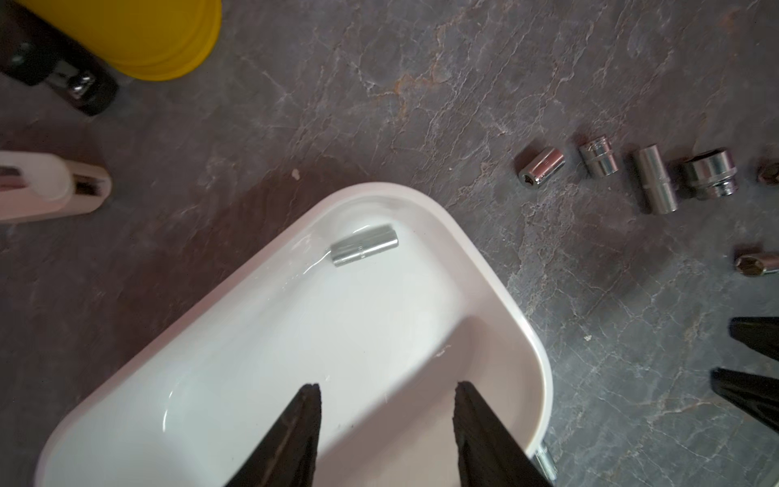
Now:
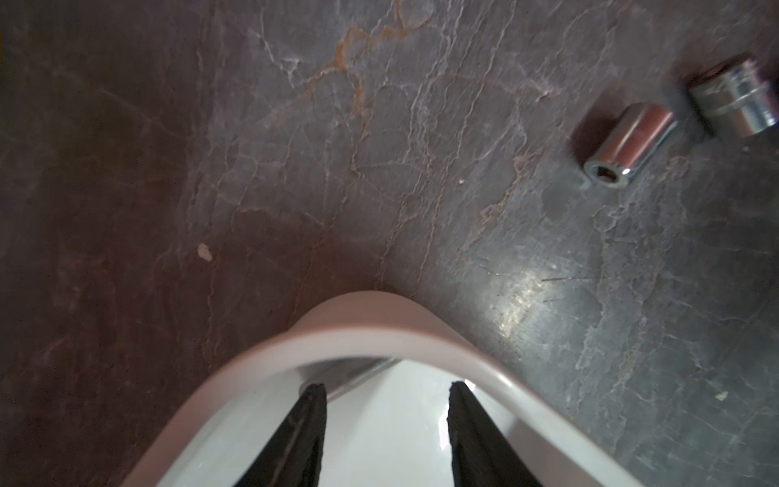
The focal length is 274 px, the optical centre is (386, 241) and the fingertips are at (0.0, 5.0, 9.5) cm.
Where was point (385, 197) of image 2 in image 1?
[406, 167]
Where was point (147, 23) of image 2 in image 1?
[299, 46]
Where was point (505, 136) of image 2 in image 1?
[478, 149]
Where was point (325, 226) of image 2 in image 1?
[369, 176]
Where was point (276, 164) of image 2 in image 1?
[349, 135]
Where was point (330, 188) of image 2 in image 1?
[376, 155]
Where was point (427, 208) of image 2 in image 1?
[428, 179]
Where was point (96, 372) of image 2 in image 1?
[208, 231]
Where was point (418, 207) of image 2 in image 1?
[424, 178]
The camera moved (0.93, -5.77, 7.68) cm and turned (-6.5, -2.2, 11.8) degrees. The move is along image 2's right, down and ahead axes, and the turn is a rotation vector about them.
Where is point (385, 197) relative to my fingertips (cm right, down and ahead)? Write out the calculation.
Same point in image 1: (406, 167)
Lens distortion: small
Without the rotation = (406, 167) rotated by (6.5, 2.2, -11.8) degrees = (398, 129)
Parallax in y = 129 - 197 = -68 px
Pixels from centre = 129 - 241 = -112 px
Depth = (focal length * move down - pixels from centre * move ahead) / parallax = (274 * (-5.77) - (-112) * 7.68) / (-68) = (-1580.98 - (-860.16)) / (-68) = -720.82 / (-68) = 10.6 cm
Right of the camera = (x - centre x) * depth / focal length = (385 - 386) * 10.6 / 274 = 0.0 cm
Down from the camera = (y - centre y) * depth / focal length = (197 - 241) * 10.6 / 274 = -1.7 cm
From the fingertips = (right, down, depth) - fingertips = (0.0, -1.7, 10.6) - (0.0, 5.0, 9.5) = (0.0, -6.7, 1.1) cm
Between the fingers? no
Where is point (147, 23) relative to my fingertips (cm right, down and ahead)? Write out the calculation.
Same point in image 1: (299, 46)
Lens distortion: small
Without the rotation = (299, 46) rotated by (6.5, 2.2, -11.8) degrees = (259, 22)
Parallax in x = 259 - 147 = 112 px
Pixels from centre = 259 - 386 = -127 px
Depth = (focal length * move right - pixels from centre * move ahead) / parallax = (274 * 0.93 - (-127) * 7.68) / 112 = (254.82 - (-975.36)) / 112 = 1230.18 / 112 = 11.0 cm
Right of the camera ~ -9.6 cm
Down from the camera ~ -8.2 cm
From the fingertips = (right, down, depth) - fingertips = (-9.6, -8.2, 11.0) - (0.0, 5.0, 9.5) = (-9.6, -13.2, 1.5) cm
Between the fingers? no
